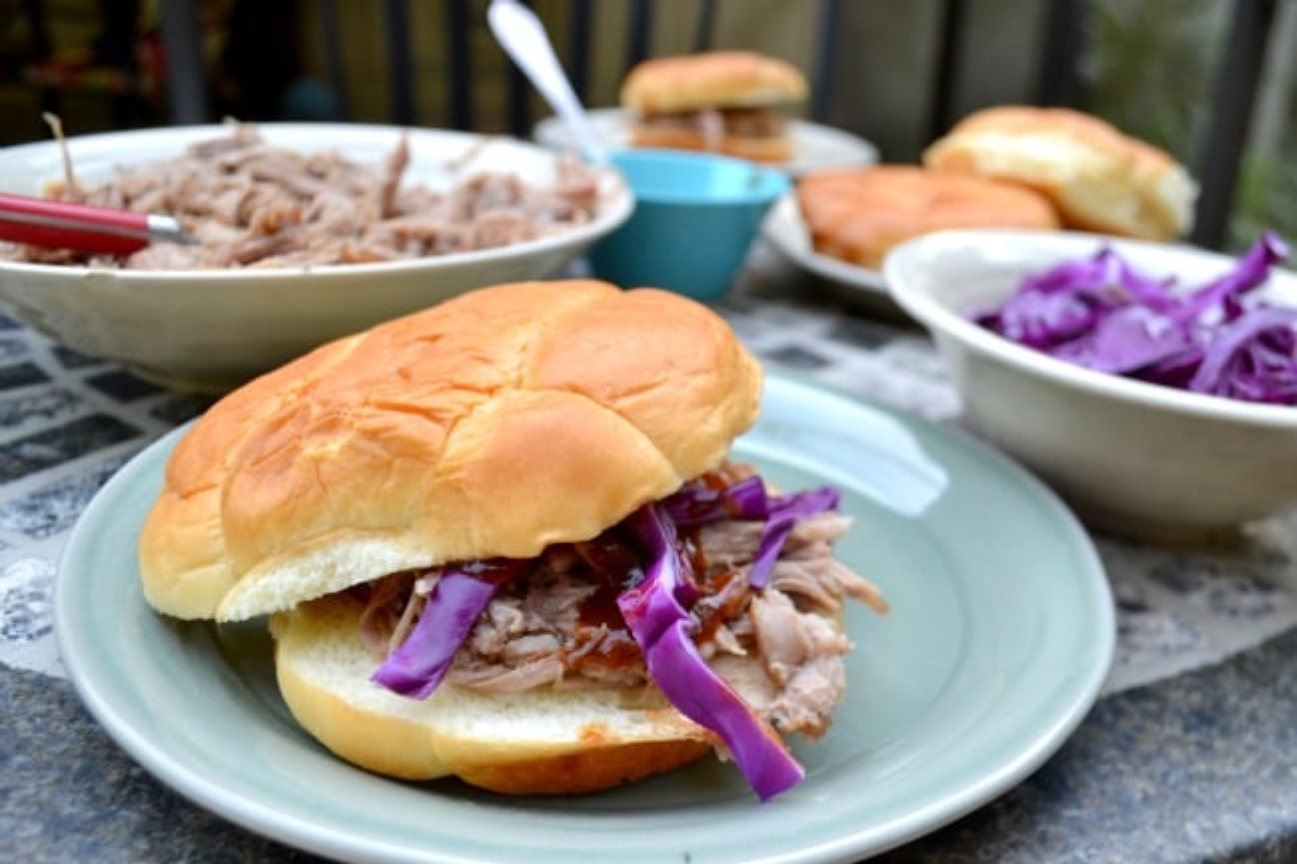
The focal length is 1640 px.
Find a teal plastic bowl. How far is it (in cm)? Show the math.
Position in the image: (687, 220)
Edge pixels: (593, 274), (777, 170)
Size in pixels = sqrt((777 - 593)**2 + (274 - 170)**2) = 211 px
True size ~ 6.5 cm
Distance = focal length * true size / size in pixels = 1640 * 6.5 / 211 = 50.5 cm
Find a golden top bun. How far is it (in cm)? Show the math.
Position in the image: (445, 441)
Edge pixels: (140, 543), (745, 352)
Size in pixels = sqrt((745 - 140)**2 + (543 - 352)**2) = 634 px
True size ~ 11.1 cm
Distance = focal length * true size / size in pixels = 1640 * 11.1 / 634 = 28.7 cm
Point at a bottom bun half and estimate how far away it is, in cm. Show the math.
Position in the image: (471, 719)
Edge pixels: (276, 671), (711, 751)
Size in pixels = sqrt((711 - 276)**2 + (751 - 671)**2) = 442 px
True size ~ 7.4 cm
Distance = focal length * true size / size in pixels = 1640 * 7.4 / 442 = 27.5 cm
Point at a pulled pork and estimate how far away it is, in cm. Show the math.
Position in the image: (601, 645)
Edge pixels: (362, 625), (884, 605)
Size in pixels = sqrt((884 - 362)**2 + (625 - 605)**2) = 522 px
True size ~ 9.3 cm
Distance = focal length * true size / size in pixels = 1640 * 9.3 / 522 = 29.2 cm
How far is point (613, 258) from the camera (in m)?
0.510
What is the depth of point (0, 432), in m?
0.369
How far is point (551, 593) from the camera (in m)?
0.298
